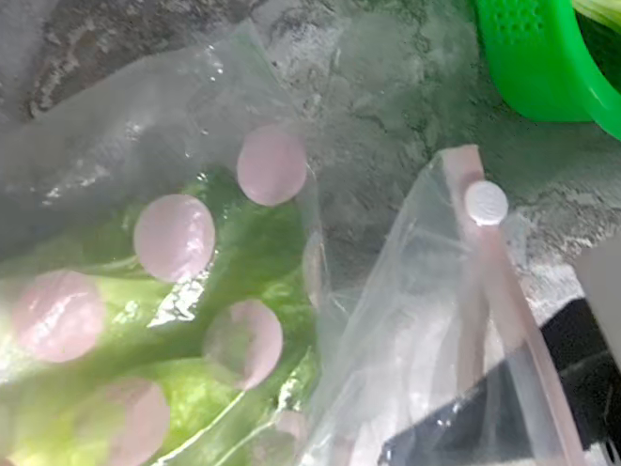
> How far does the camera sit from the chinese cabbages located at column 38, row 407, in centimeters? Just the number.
21.8
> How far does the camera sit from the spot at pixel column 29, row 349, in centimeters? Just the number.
21.8
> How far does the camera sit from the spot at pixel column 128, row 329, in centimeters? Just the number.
22.9
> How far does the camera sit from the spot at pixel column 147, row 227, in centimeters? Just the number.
23.6
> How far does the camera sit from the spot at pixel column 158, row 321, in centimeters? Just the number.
23.4
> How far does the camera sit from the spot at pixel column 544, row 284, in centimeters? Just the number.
36.9
